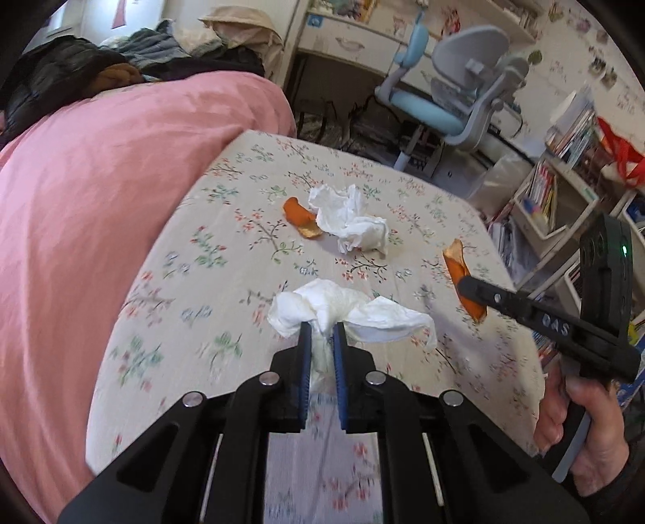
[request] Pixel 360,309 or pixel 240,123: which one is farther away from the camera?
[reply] Pixel 240,123.
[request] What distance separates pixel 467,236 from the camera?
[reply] 37.8 cm.
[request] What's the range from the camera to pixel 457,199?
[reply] 45.3 cm.
